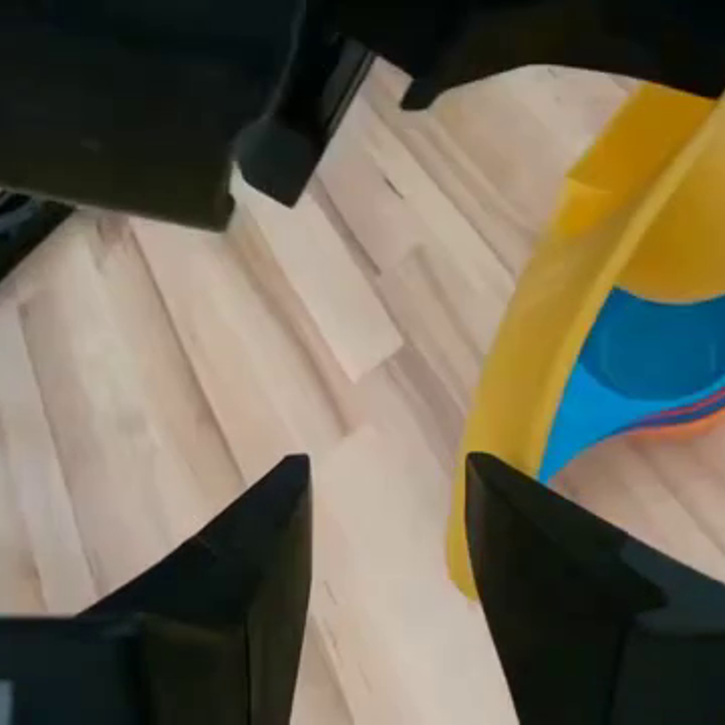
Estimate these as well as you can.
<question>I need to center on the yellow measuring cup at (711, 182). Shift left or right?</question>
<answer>right</answer>
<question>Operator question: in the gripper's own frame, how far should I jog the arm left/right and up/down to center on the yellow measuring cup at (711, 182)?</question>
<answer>right by 2.1 in and up by 1.8 in</answer>
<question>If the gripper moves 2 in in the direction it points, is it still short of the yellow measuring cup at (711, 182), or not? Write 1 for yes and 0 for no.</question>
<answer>0</answer>
